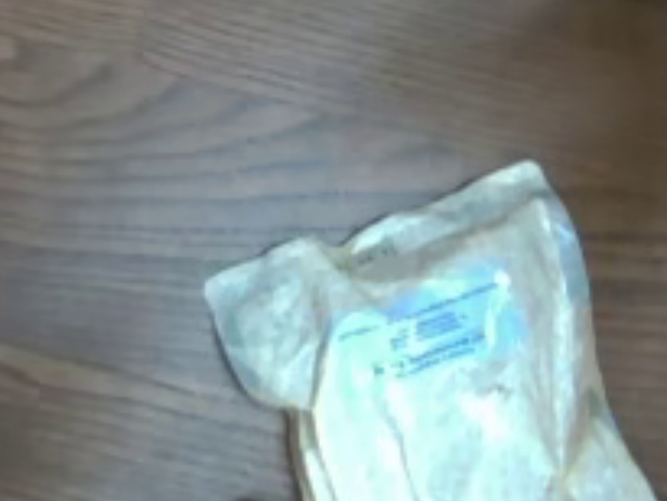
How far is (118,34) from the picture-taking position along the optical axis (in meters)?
0.43

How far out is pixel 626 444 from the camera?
0.47 m

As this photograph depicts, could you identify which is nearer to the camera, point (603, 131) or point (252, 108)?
point (252, 108)

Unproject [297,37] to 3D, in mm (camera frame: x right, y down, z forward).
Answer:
(-16, -90, 450)

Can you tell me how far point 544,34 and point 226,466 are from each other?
231mm

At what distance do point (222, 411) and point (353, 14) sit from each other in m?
0.18

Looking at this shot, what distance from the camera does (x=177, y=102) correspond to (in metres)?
0.43

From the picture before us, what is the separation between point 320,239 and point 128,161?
86 millimetres

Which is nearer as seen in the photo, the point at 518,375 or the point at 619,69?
the point at 518,375

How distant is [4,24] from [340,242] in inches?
6.54

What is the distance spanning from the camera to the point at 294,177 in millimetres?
446

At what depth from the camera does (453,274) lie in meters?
0.44

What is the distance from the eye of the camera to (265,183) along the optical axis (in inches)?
17.41

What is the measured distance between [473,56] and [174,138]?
0.442 feet

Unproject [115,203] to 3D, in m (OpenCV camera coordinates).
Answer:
(-0.090, -0.019, 0.426)

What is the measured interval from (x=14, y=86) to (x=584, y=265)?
0.825 feet

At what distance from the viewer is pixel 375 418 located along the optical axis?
0.42 metres

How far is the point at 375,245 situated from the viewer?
0.45 m

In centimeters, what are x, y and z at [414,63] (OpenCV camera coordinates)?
(3.3, -8.0, 46.2)

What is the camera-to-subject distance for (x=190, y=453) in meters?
0.43

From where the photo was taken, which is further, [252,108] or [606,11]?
[606,11]
